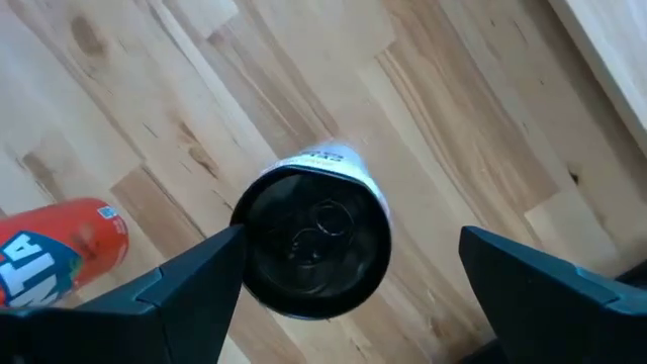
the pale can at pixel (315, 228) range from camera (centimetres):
12
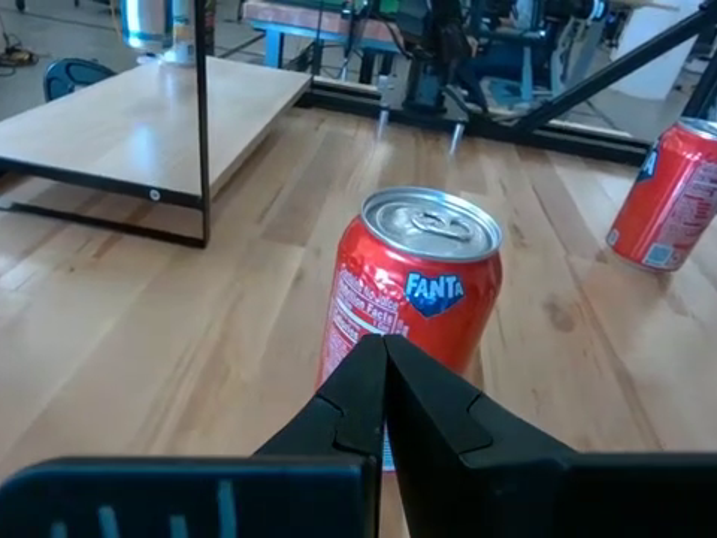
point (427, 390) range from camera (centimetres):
8
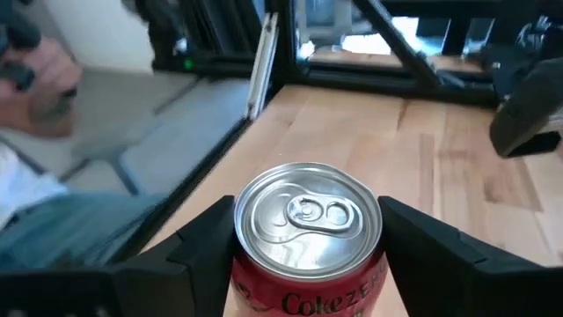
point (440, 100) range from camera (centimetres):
40
